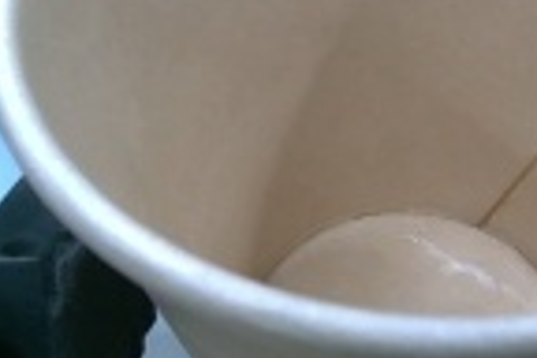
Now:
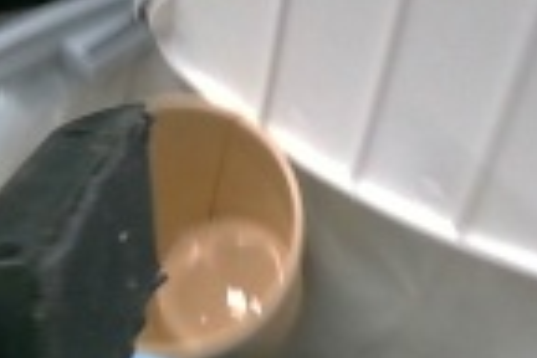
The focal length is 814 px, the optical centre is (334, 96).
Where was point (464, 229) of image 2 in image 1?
hidden
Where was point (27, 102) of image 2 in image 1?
out of view
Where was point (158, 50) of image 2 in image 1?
out of view
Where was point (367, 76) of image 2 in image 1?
out of view
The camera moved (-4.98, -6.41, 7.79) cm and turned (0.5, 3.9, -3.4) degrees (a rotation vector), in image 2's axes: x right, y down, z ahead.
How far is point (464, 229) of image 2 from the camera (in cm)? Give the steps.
In image 1: hidden, so can't triangulate
Estimated depth: about 21.5 cm
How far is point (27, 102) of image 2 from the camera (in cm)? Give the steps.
In image 1: out of view, so can't triangulate
Estimated depth: about 21.9 cm
